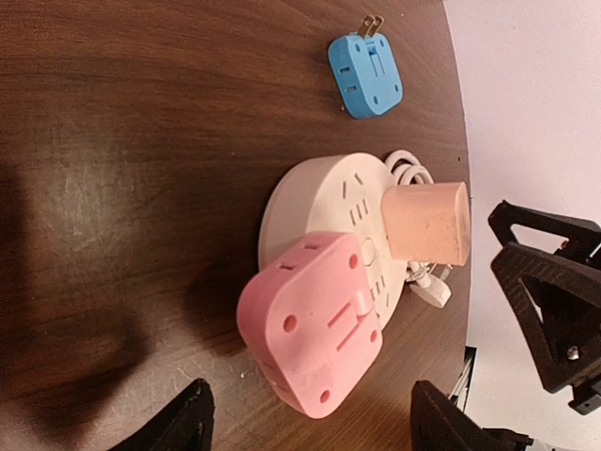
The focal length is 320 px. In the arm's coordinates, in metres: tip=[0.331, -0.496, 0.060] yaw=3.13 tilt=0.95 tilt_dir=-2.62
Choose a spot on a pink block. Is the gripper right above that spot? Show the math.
Pink block: at (307, 319)
Spot straight below the gripper: (294, 391)
Offset right in the image ≈ 0.005 m
Offset up in the image ≈ 0.025 m
Image right, in the arm's axes = (cos(yaw), sin(yaw)) = (cos(3.13), sin(3.13)) = (-1.000, 0.012)
Image up, in the arm's axes = (-sin(yaw), cos(yaw)) = (-0.012, -1.000)
Move = offset right · image right + offset up · image up = 0.005 · (-1.000, 0.012) + 0.025 · (-0.012, -1.000) = (-0.005, -0.025) m
Goal = tip + move = (0.331, -0.496) + (-0.005, -0.025) = (0.326, -0.521) m
Distance to move = √((-0.005)² + (-0.025)²) = 0.025 m
Lined up (within 0.02 m)? 0.025 ≥ 0.02, so no
